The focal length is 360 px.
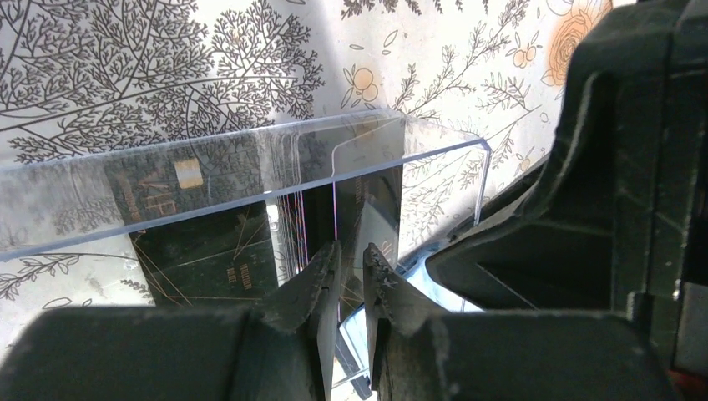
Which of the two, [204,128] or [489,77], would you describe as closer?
[204,128]

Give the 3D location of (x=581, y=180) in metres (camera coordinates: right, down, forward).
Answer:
(0.049, -0.005, 0.077)

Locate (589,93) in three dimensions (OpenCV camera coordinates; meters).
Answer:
(0.038, -0.018, 0.057)

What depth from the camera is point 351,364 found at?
23.8cm

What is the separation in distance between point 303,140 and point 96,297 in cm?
10.6

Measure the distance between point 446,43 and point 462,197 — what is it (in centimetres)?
9.7

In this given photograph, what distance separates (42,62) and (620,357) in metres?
0.153

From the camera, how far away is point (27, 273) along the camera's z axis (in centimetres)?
12.9

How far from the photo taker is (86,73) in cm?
11.5

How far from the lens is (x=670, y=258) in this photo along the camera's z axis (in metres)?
0.064

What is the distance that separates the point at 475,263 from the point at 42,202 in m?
0.149

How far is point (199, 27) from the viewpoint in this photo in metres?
0.125

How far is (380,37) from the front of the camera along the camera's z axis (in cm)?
16.0

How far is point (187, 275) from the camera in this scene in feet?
0.520

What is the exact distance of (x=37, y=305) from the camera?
0.135 m

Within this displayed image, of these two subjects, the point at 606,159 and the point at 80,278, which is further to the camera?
the point at 80,278

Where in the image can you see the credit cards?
(209, 242)

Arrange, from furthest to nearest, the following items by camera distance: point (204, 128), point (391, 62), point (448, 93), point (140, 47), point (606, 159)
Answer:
1. point (448, 93)
2. point (391, 62)
3. point (204, 128)
4. point (140, 47)
5. point (606, 159)
